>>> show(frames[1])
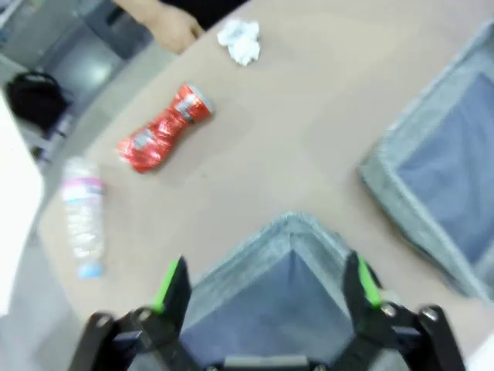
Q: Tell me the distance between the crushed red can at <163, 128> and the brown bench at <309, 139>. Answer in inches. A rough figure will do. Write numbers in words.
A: Seven inches
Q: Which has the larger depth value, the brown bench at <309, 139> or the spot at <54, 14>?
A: The spot at <54, 14>
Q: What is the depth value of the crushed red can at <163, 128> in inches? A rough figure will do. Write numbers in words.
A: Twelve inches
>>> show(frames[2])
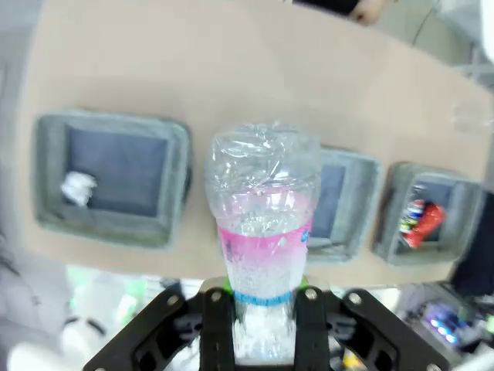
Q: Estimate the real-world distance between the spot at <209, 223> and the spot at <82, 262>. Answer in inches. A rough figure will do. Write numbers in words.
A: Twelve inches
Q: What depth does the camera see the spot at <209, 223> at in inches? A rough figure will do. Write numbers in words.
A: Twenty-one inches
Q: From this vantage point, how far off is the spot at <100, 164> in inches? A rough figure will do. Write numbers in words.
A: Nineteen inches
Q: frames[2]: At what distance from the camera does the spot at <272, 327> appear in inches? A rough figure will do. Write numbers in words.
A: Four inches
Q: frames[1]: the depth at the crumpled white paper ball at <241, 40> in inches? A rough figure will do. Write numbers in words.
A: Twelve inches
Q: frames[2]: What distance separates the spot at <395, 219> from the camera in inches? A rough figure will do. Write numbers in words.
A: Twenty-one inches
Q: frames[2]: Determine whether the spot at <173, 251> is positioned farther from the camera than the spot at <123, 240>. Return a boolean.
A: True
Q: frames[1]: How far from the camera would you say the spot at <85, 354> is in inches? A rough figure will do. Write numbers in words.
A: Three inches
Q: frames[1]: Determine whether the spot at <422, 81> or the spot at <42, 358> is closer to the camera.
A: The spot at <422, 81>
